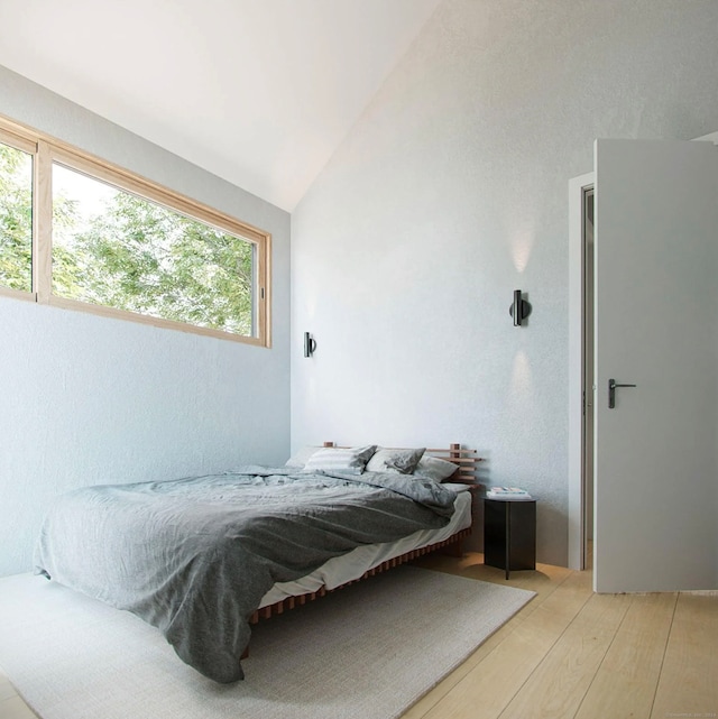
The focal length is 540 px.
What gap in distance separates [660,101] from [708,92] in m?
0.23

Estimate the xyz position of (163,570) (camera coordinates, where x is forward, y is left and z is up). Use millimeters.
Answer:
(2039, 736, -793)

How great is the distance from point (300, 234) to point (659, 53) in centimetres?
301

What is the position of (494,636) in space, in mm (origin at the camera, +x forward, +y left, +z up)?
(2225, -554, -1136)

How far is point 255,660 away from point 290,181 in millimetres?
3878

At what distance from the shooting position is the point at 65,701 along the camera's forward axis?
1.73m

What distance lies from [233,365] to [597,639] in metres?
3.17

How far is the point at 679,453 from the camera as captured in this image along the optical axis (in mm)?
2752

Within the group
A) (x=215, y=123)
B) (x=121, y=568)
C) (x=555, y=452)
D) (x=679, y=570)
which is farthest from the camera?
(x=215, y=123)

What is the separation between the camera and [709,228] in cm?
280

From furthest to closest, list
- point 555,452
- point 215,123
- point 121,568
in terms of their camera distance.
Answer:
1. point 215,123
2. point 555,452
3. point 121,568

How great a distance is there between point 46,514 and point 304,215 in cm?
318

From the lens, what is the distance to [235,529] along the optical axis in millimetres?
1991

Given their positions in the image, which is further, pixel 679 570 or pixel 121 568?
pixel 679 570

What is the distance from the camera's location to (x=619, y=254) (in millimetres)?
2822

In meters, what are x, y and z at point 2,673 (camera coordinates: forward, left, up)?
(1.92, 1.26, -1.11)

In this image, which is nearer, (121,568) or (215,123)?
(121,568)

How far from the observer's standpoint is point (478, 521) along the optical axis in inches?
142

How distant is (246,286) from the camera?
15.5 ft

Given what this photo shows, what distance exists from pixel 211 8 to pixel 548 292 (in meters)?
2.71

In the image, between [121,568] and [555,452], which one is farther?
[555,452]

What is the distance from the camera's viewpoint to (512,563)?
121 inches

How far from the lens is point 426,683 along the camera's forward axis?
1818 mm
